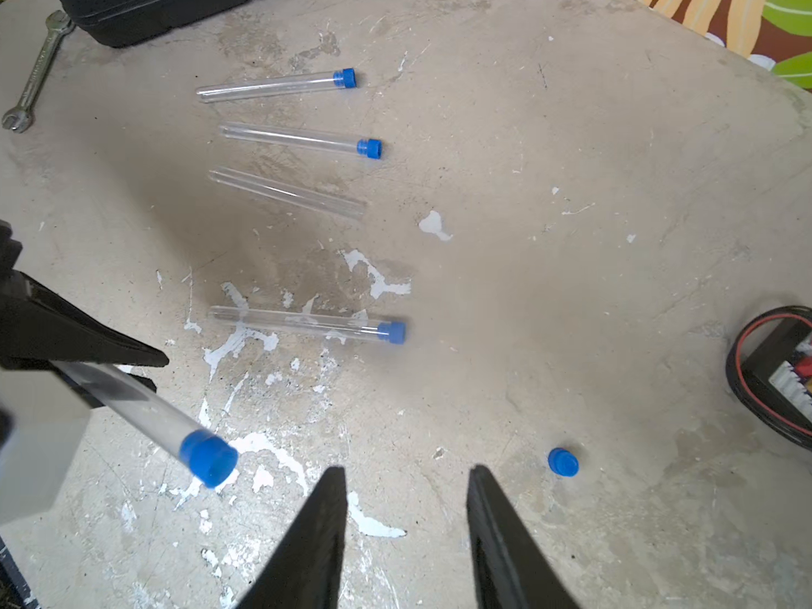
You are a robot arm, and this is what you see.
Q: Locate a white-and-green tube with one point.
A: Can't see any white-and-green tube.
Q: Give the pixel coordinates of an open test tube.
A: [286, 193]
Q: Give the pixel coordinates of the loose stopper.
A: [564, 462]
